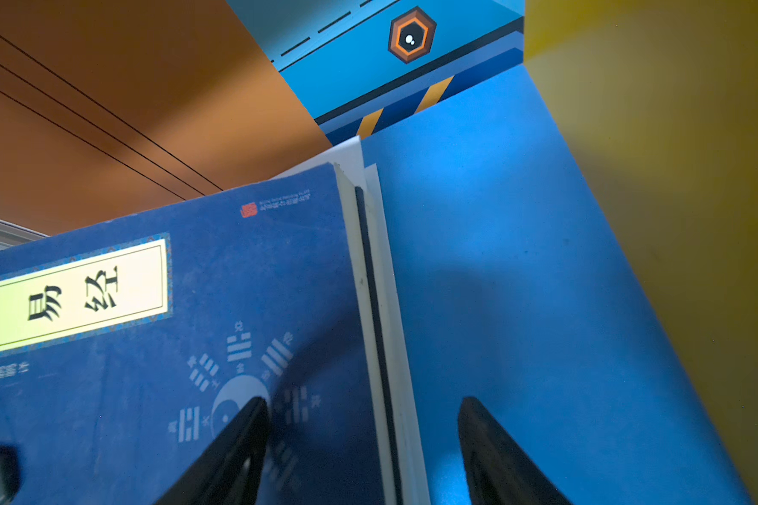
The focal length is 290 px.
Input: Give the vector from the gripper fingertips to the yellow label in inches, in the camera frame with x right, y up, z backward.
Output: (-4.2, 1.3, -1.0)
